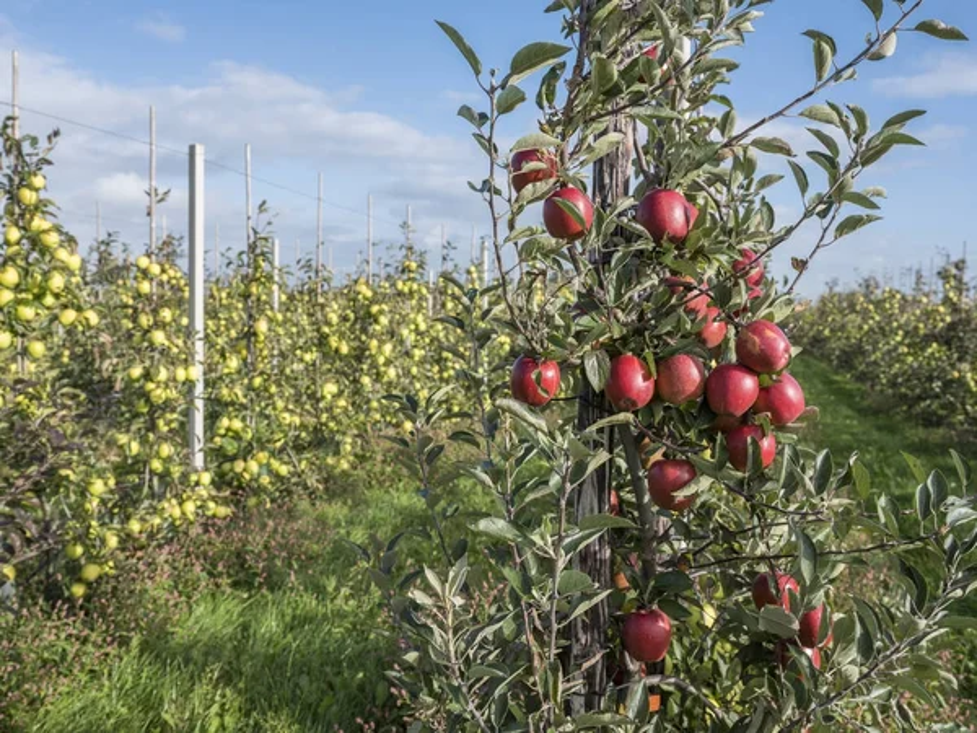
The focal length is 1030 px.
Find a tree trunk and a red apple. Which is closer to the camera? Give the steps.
Tree trunk: pixel (601, 479), depth: about 162.8 cm
Red apple: pixel (762, 347), depth: about 146.6 cm
Depths: 146.6 < 162.8
Closer to the camera: red apple
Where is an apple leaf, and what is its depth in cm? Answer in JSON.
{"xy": [533, 59], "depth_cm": 139.6}
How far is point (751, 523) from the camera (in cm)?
169.8
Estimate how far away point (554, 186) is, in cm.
152.6
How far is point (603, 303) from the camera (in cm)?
157.9
